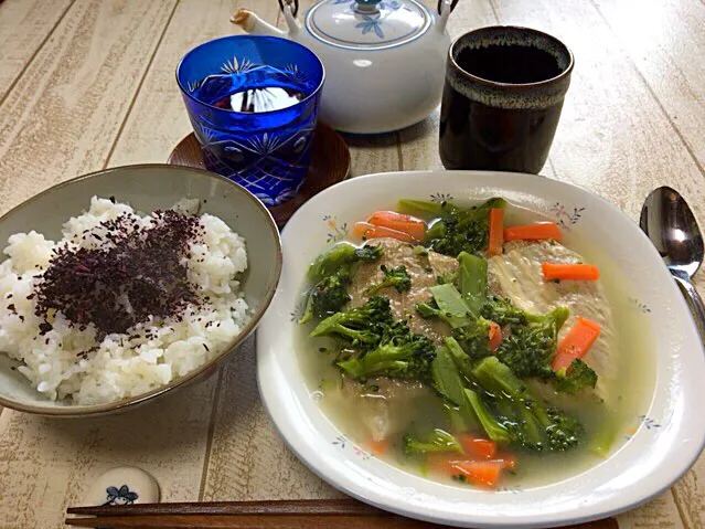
Roughly how far is the dark glazed ceramic cup at [502, 98] from the chopstick rest at [123, 488] in the actual scene? Use a full sentence.
The real-world distance between the dark glazed ceramic cup at [502, 98] and the chopstick rest at [123, 488] is approximately 11.4 inches.
the blue cut glass tumbler at [254, 110] how wide
Use a full sentence.
The blue cut glass tumbler at [254, 110] measures 3.2 inches across.
Give me a length estimate for the wooden coaster at [316, 177]. Use a full sentence.
Measured along its longest side, the wooden coaster at [316, 177] is about 4.6 inches.
Work out which of the chopstick rest at [123, 488] and the dark glazed ceramic cup at [502, 98] is closer to the camera. Use a full sentence.
Of the dark glazed ceramic cup at [502, 98] and the chopstick rest at [123, 488], the one nearer the lens is the chopstick rest.
How far should the jaws open to grab the dark glazed ceramic cup at [502, 98]? Use a full sentence.
The dark glazed ceramic cup at [502, 98] is approximately 2.8 inches in width.
At what distance from the camera does the blue cut glass tumbler at [254, 110] appear? Use a full sentence.
From the lens, the blue cut glass tumbler at [254, 110] is about 21.9 inches away.
